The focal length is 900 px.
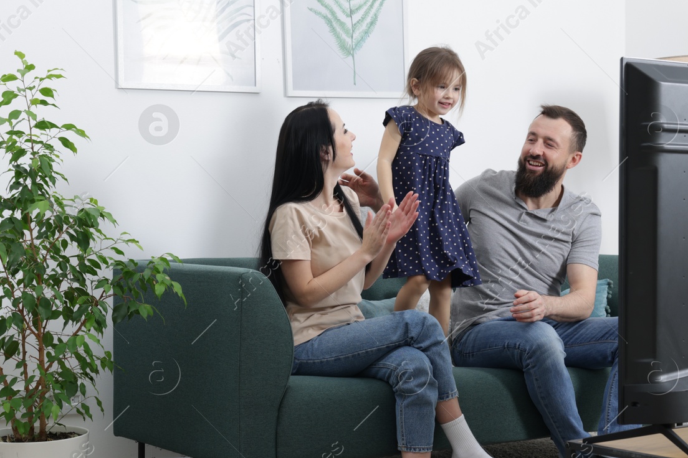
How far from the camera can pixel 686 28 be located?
4.21 meters

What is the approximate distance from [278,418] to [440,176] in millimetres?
1017

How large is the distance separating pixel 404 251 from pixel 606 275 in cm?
93

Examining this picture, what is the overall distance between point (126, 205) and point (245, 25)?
74 centimetres

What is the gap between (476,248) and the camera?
2.83 m

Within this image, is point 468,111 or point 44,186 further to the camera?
point 468,111

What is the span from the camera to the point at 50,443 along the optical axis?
2.19 m

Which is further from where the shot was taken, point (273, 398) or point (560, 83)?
point (560, 83)

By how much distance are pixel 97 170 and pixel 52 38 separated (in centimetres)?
42

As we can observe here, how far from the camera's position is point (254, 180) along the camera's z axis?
3.05 meters

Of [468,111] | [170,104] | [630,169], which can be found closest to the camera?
[630,169]

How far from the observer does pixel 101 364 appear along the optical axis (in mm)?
2301

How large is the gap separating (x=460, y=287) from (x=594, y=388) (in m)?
0.49

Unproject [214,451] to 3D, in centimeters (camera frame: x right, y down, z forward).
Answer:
(-33, 56, 224)

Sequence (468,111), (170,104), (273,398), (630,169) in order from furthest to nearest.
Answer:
(468,111), (170,104), (273,398), (630,169)

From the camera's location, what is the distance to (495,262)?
9.10ft

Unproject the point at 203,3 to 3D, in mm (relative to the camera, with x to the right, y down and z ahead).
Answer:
(-465, -747, 2957)

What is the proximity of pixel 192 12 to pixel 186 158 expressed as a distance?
0.48m

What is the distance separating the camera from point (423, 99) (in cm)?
289

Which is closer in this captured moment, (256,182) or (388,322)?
(388,322)

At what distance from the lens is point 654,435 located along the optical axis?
4.25 feet

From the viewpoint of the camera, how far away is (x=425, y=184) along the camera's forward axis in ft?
9.22

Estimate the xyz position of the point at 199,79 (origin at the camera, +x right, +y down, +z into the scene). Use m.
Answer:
(-0.48, -0.49, 2.94)
